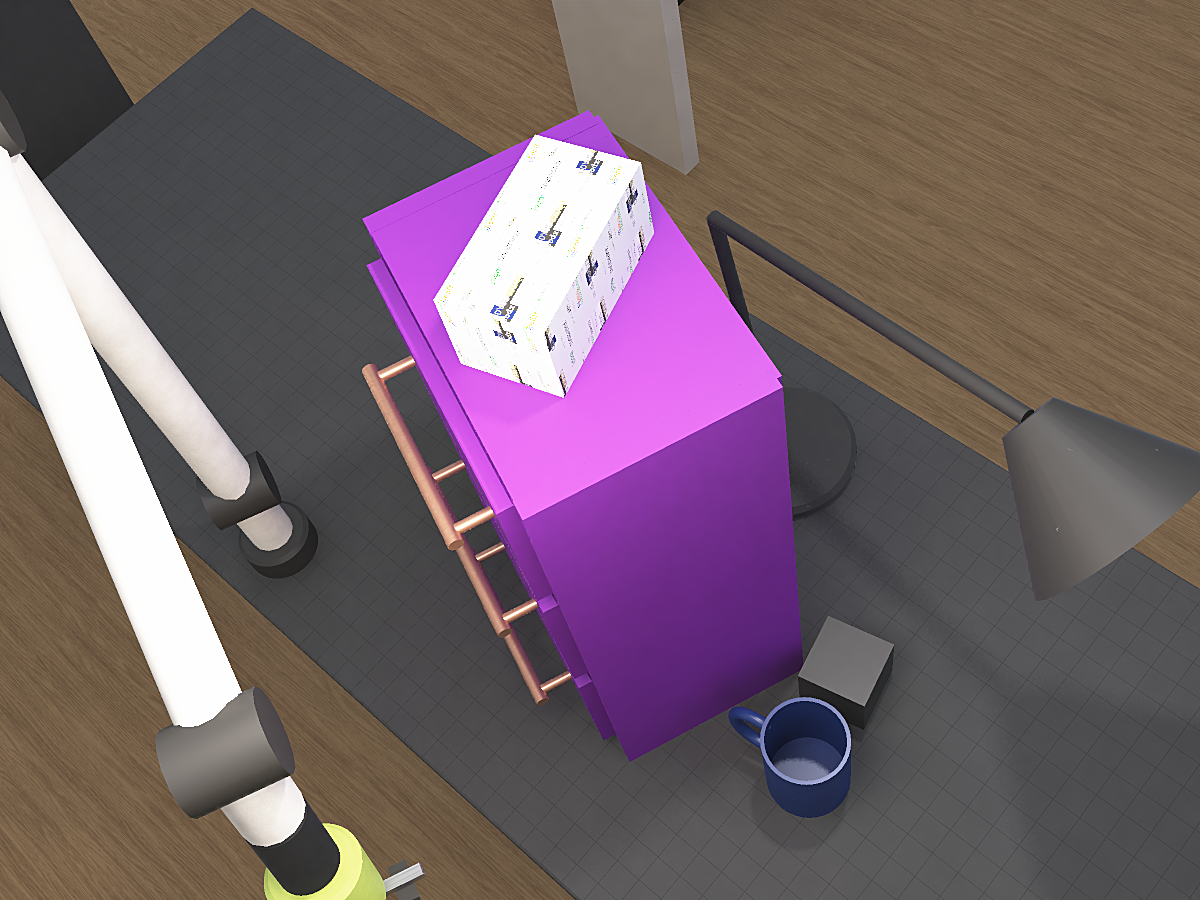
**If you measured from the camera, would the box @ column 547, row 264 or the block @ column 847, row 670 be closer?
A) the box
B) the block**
A

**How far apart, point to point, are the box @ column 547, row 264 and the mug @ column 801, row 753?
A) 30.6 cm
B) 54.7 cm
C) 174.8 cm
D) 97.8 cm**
B

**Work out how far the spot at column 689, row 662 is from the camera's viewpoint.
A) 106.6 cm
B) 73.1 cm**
A

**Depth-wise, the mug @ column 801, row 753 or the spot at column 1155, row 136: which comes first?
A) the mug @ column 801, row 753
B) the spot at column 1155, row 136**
A

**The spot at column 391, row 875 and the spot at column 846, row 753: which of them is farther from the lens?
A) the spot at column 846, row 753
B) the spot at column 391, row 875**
A

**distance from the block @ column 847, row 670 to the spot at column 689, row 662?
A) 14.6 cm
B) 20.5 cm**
A

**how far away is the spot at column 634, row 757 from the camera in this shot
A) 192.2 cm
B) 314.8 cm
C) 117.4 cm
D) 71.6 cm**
C

